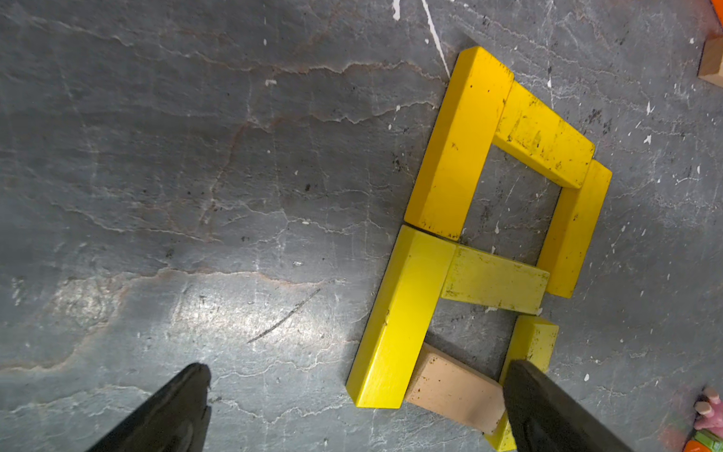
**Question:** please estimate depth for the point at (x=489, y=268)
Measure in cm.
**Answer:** 19.1

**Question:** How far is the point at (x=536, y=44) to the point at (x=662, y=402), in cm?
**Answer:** 44.3

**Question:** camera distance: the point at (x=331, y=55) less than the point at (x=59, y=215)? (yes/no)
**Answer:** no

